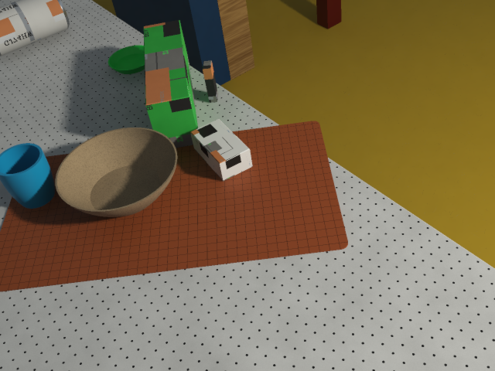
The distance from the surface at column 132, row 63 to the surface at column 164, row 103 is 22.6cm.
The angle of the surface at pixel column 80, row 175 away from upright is 38 degrees.
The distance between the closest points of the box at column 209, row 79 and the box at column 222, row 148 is 7.3cm.
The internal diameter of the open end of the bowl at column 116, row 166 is 12.8cm.
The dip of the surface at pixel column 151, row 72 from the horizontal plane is 0 degrees.
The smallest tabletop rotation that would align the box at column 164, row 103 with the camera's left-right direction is 82 degrees.
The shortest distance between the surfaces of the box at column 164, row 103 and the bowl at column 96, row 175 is 0.6cm.
